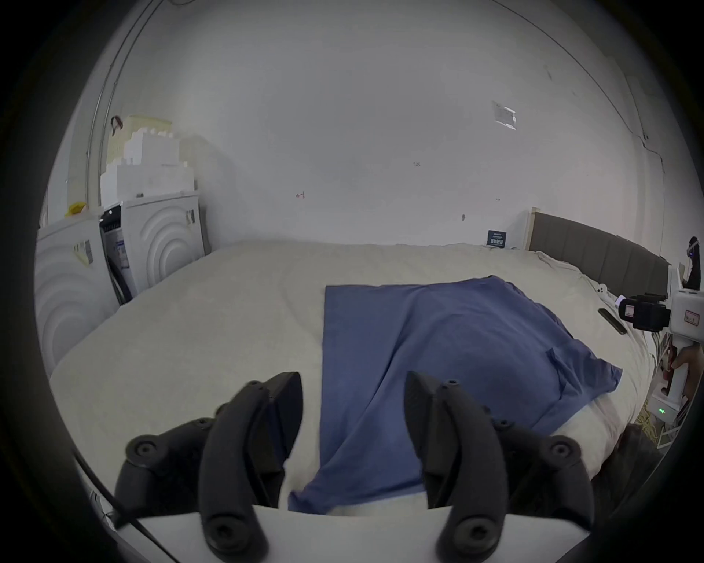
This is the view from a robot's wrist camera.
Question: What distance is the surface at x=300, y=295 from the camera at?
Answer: 50.8 centimeters

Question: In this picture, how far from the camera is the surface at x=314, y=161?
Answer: 98.5 centimeters

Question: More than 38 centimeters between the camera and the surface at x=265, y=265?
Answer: yes

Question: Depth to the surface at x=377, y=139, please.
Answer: 94.7 centimeters

